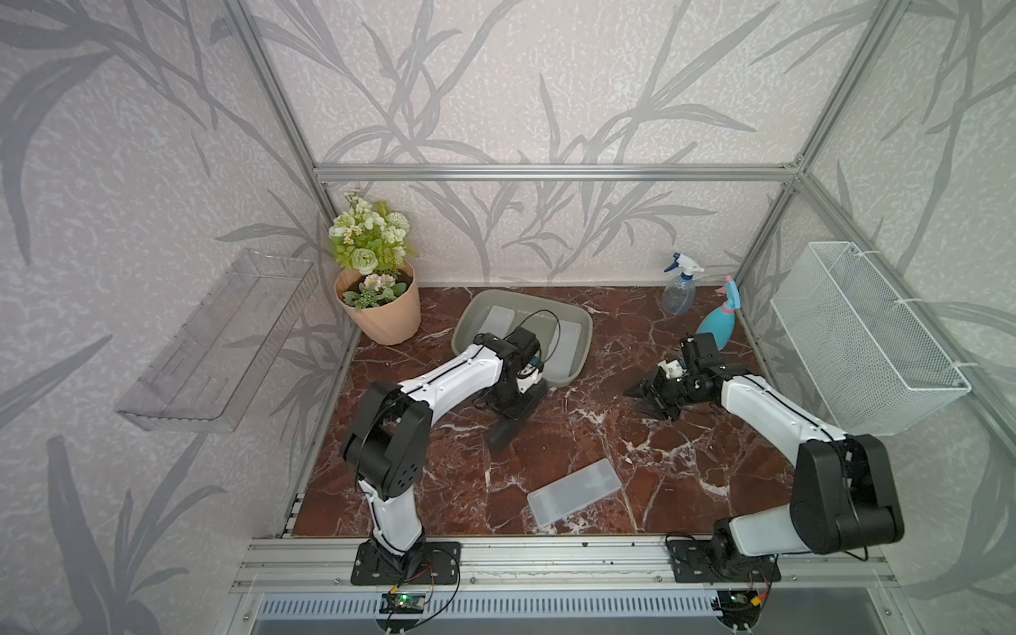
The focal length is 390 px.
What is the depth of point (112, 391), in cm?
53.2
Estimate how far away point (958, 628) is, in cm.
62.7
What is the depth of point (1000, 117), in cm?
57.3
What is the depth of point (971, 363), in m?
0.598
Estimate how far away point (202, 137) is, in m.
0.671
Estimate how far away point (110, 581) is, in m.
0.527
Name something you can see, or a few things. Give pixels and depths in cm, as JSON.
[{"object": "left green circuit board", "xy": [390, 602], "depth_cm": 71.2}, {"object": "clear spray bottle blue nozzle", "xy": [679, 295], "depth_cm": 116.7}, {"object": "potted artificial flower plant", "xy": [380, 290], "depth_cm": 95.7}, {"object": "right circuit board with wires", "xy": [738, 609], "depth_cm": 72.6}, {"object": "white wire mesh basket", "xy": [883, 374], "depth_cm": 61.5}]
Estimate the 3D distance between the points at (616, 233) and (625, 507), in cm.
72.3
